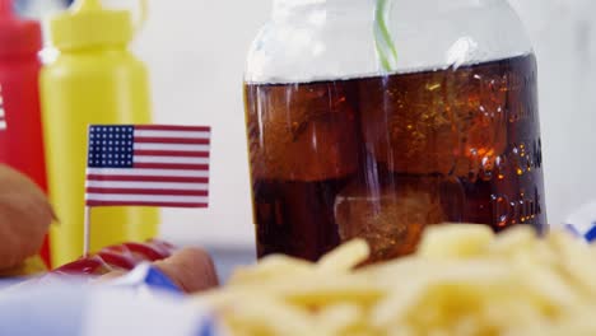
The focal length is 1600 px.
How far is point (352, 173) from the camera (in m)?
0.428
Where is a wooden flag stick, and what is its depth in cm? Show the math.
Pixel: (87, 232)
Opposite edges: (85, 256), (88, 206)
Size in the image = sqrt((88 - 85)**2 + (256 - 206)**2) = 50 px
True size ~ 1.5 cm
Depth = focal length * true size / size in the image = 1600 * 1.5 / 50 = 48.0 cm
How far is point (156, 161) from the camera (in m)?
0.511
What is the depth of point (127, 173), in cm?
51.0
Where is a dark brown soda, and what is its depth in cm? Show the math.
Pixel: (395, 157)
Opposite edges: (252, 177), (538, 136)
Size in the image = sqrt((538 - 252)**2 + (177 - 136)**2) = 289 px
True size ~ 7.7 cm
Depth = focal length * true size / size in the image = 1600 * 7.7 / 289 = 42.6 cm
